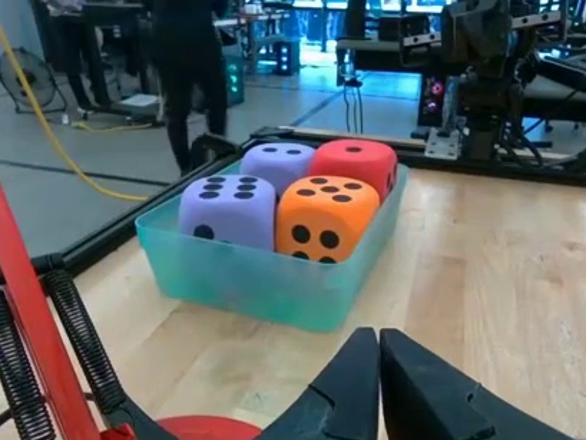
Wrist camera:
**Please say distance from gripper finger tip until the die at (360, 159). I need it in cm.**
35.1cm

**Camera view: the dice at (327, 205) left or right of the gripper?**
left

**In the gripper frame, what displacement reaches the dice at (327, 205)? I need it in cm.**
left 1.6cm, down 2.9cm, forward 26.9cm

